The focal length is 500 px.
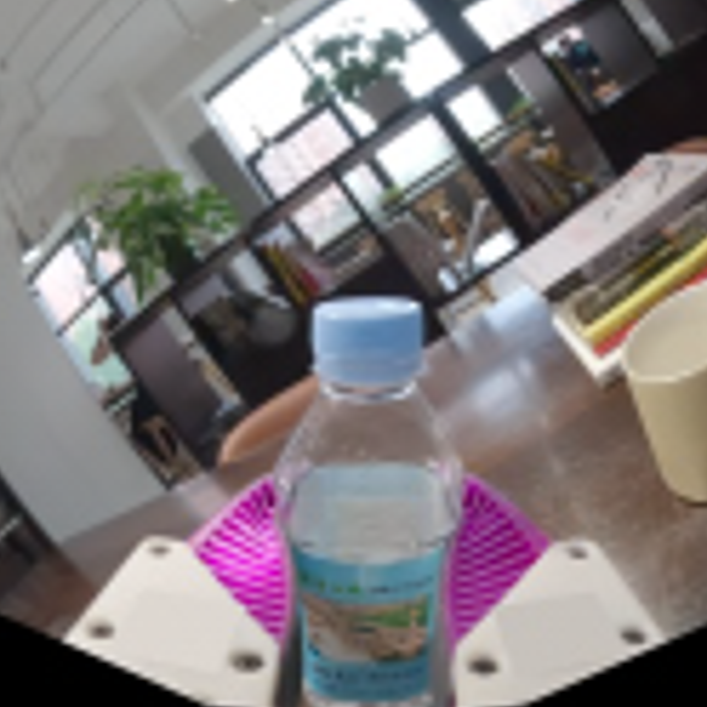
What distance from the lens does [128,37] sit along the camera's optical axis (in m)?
4.17

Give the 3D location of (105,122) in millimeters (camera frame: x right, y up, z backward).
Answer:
(-3252, 2837, -5345)

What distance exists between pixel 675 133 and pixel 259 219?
55.19 inches

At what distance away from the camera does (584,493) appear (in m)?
0.29

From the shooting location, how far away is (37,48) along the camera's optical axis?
10.661ft

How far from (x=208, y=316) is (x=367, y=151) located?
825 mm

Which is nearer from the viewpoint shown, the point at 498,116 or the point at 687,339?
the point at 687,339

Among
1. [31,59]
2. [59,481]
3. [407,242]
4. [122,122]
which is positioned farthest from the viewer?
[122,122]

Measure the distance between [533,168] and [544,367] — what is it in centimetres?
115.4

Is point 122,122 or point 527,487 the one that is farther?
point 122,122

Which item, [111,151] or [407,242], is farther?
[111,151]

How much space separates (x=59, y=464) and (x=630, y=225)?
286.3 cm

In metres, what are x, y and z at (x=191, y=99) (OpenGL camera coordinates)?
(-2.202, 3.277, -5.740)

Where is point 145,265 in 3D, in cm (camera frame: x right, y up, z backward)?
(-81.3, 32.1, -180.4)

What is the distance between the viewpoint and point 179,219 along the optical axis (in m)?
1.75

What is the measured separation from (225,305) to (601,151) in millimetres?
1387

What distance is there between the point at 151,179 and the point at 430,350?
145.9cm

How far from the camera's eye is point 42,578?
0.93m

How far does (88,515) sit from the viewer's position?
2.39 meters

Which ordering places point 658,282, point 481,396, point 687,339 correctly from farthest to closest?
point 481,396 > point 658,282 > point 687,339

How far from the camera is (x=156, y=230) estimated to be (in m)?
1.66

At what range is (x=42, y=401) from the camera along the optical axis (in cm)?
248.1

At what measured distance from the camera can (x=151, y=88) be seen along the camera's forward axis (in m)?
5.35
